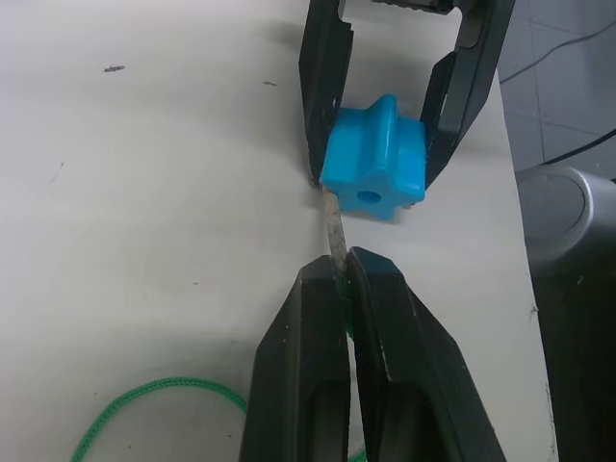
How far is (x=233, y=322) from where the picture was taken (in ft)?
0.368

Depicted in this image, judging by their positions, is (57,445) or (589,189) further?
(589,189)

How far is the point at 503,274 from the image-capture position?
5.16 inches

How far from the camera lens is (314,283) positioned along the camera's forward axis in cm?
7.6

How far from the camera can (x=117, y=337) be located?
0.351 feet

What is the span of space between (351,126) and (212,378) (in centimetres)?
8.8

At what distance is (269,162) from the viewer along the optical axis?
0.139 m

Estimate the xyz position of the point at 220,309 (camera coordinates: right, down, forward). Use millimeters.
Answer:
(-26, 24, 114)

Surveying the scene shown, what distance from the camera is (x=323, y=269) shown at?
0.083 meters

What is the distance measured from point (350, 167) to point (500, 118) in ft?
0.282

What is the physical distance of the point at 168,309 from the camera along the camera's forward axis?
0.112 meters

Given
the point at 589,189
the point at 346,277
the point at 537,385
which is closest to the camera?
the point at 346,277

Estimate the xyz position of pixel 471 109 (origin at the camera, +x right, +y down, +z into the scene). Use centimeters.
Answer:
(5.1, -3.8, 11.8)

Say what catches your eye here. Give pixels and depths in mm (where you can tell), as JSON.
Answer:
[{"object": "blue block", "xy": [373, 166], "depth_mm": 112}, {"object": "green lace", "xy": [158, 386]}]

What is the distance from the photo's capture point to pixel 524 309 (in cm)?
12.6

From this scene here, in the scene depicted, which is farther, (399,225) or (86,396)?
(399,225)

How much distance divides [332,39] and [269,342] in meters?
0.098

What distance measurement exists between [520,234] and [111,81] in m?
0.170
